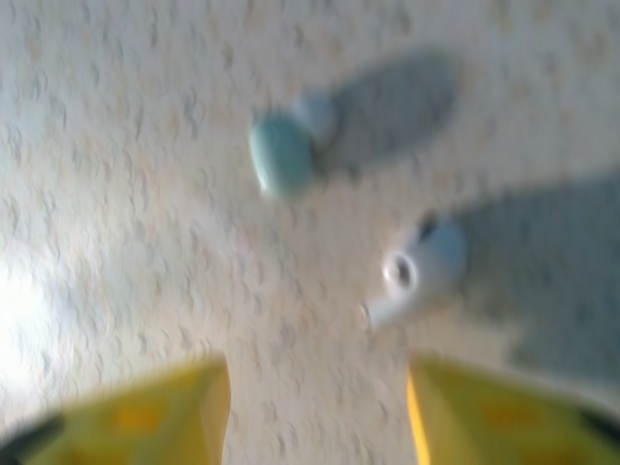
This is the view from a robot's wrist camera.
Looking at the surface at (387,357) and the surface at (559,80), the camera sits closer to the surface at (559,80).
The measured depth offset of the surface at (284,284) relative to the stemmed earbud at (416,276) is 2.0 cm.
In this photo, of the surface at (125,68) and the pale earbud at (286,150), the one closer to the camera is the pale earbud at (286,150).
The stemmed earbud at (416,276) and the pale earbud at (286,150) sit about 4.2 cm from each other.
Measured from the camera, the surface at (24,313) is 14.2 cm away.
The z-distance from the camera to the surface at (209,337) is 11.9 cm.
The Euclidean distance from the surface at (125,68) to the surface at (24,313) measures 10.0 cm.
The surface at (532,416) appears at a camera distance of 6.6 cm.
